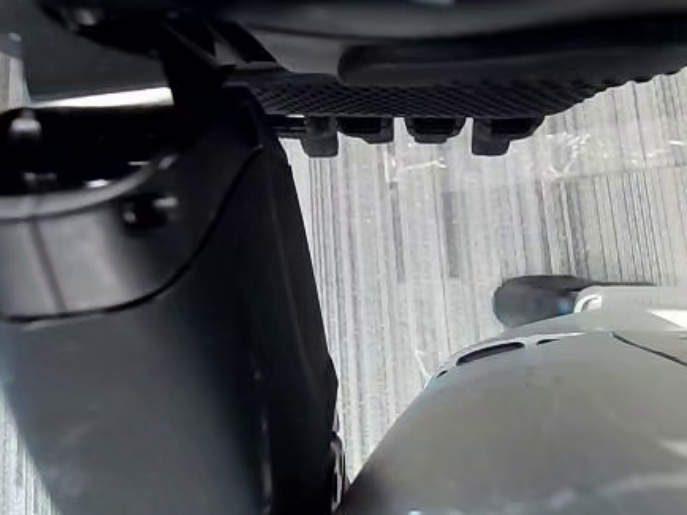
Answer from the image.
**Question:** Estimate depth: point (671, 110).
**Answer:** 550 millimetres

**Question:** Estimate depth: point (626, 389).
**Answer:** 86 millimetres

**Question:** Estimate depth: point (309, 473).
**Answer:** 70 millimetres

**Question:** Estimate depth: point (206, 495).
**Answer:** 58 millimetres

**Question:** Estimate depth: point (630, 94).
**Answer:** 563 millimetres

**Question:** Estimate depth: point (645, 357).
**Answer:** 103 millimetres

